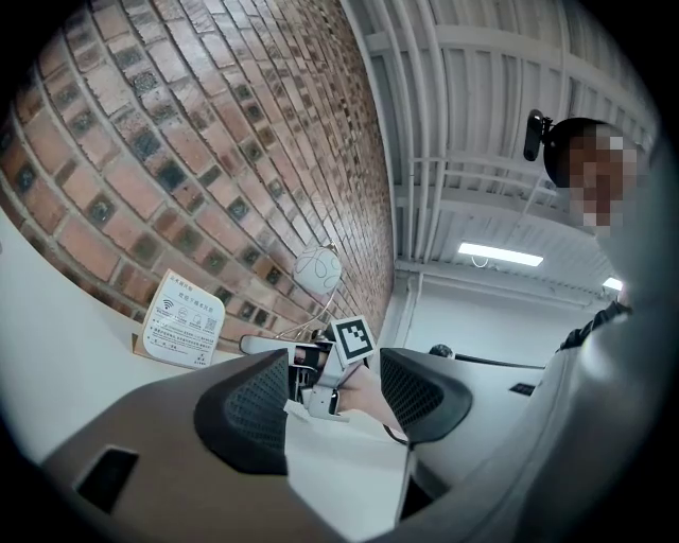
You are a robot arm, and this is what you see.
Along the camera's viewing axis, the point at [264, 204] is 37.3 cm out.
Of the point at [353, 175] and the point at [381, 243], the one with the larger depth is the point at [381, 243].
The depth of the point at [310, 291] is 61.9 cm.
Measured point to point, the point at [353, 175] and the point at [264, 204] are 57.9 cm apart.
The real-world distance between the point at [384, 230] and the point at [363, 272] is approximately 65.3 cm.
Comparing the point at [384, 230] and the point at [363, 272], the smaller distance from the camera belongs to the point at [363, 272].
